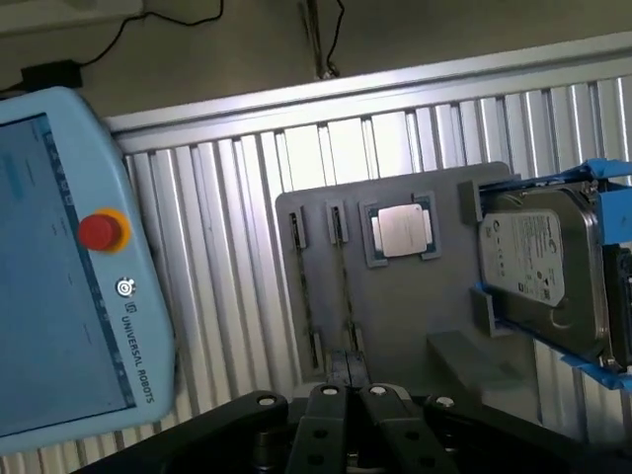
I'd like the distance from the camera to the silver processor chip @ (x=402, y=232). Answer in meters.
Looks like 0.331 m.
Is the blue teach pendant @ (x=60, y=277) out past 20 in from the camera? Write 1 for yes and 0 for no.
0
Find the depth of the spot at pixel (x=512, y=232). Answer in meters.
Approximately 0.274 m.
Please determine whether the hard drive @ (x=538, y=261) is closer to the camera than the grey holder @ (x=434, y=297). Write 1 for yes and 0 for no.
1
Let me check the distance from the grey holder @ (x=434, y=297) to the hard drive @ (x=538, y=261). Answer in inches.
Close to 4.5 in.
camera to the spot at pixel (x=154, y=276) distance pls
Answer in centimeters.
The camera is 33.0 cm from the spot at pixel (x=154, y=276).
